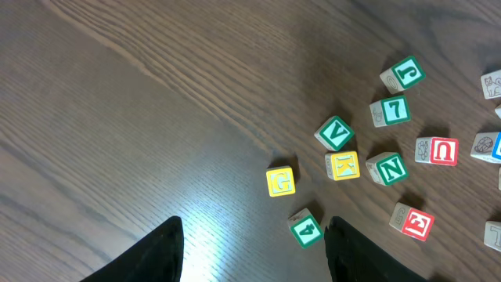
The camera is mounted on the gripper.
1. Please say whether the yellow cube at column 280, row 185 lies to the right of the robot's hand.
yes
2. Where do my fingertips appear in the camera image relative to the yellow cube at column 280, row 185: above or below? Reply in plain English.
The fingertips appear below the yellow cube at column 280, row 185 in the camera image.
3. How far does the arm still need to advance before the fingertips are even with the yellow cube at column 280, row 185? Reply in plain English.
Looking down the gripper's axis, the fingertips are behind the yellow cube at column 280, row 185 by 6.7 inches.
